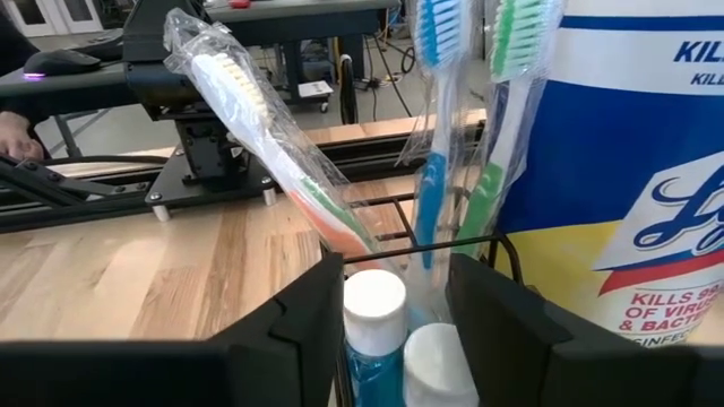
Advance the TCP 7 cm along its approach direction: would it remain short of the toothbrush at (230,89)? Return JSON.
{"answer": false}
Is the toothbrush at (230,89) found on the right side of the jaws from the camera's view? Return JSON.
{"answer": false}
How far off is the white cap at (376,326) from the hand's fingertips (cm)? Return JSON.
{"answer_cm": 1.8}
